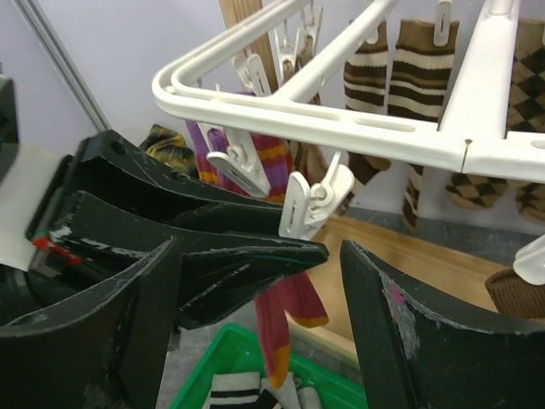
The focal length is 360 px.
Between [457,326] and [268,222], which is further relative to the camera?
[268,222]

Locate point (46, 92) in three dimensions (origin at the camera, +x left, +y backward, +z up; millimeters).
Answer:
(533, -830, 265)

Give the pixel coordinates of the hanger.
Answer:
(341, 122)

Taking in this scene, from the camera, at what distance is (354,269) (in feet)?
0.41

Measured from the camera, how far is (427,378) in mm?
72

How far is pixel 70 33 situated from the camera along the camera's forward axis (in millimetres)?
784

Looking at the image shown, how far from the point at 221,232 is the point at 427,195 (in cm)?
61.2

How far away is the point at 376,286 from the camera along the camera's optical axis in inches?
4.05

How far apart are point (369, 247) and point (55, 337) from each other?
0.68m

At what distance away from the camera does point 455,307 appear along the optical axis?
0.08m

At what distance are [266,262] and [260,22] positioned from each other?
0.21 m

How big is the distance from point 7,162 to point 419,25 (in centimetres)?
42.6

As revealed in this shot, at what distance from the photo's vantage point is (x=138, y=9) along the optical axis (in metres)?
0.68

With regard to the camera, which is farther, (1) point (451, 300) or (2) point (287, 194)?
(2) point (287, 194)

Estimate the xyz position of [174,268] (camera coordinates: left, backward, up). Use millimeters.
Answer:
(37, -135, -24)

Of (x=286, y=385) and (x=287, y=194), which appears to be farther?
(x=286, y=385)

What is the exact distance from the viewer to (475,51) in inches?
8.69

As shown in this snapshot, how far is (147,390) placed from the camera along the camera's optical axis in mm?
106
